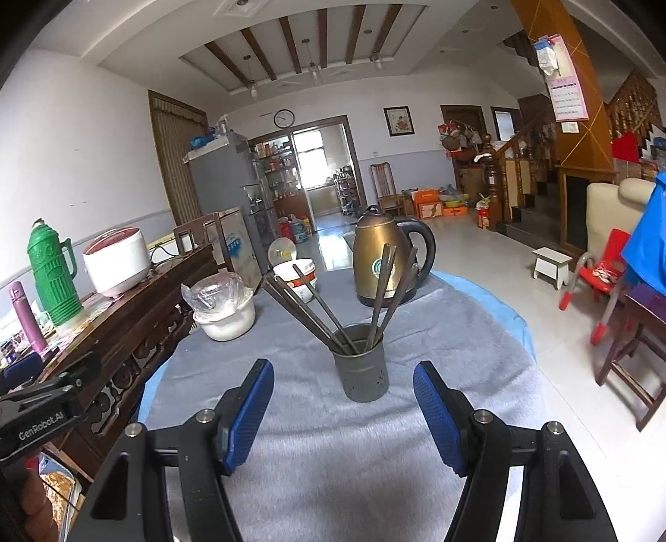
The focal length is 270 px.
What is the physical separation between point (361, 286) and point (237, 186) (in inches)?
106.14

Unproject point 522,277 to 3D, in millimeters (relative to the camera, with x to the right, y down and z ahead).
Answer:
(1485, 17, 1705)

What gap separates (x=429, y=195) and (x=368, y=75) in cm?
245.8

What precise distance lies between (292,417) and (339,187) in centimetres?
491.0

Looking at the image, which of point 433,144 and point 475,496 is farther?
point 433,144

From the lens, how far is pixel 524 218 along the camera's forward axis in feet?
7.987

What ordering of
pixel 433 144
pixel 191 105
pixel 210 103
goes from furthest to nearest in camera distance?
pixel 433 144 → pixel 210 103 → pixel 191 105

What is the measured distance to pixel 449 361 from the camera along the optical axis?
40.3cm

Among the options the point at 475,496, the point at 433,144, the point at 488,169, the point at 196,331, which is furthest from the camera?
the point at 433,144

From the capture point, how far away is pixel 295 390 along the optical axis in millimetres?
429

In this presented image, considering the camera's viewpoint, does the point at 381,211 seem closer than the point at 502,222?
Yes

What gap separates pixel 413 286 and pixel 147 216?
2332 millimetres

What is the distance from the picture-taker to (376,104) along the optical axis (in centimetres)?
409.1

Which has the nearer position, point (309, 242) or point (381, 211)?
point (381, 211)

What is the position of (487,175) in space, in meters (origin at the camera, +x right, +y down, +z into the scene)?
(1.878, -1.223, 2.725)

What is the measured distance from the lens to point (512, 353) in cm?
35.3

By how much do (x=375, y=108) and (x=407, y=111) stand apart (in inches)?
23.68

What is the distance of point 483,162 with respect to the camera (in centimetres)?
263.1

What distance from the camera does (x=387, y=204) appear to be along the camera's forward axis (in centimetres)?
457.0

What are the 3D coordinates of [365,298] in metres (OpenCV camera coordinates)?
(0.080, 0.066, 0.645)

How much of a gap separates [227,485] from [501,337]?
0.505 m

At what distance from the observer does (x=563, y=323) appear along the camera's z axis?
3.562 ft

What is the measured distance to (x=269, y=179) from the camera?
4522mm
